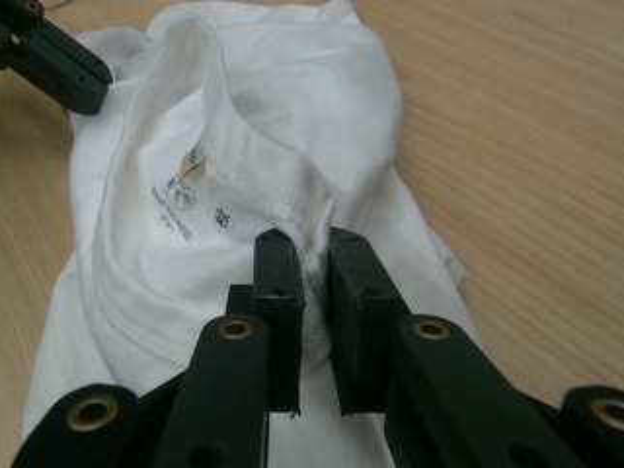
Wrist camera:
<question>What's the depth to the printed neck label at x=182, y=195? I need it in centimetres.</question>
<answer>13.6 cm</answer>
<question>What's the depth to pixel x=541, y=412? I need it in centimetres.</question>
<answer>6.4 cm</answer>
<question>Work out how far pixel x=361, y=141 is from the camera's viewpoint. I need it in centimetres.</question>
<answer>15.5 cm</answer>
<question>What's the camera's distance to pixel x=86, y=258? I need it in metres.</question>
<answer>0.160 m</answer>
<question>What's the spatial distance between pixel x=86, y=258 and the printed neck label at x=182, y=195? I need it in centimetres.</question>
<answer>5.7 cm</answer>
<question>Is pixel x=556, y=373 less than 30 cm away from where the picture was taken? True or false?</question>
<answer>True</answer>
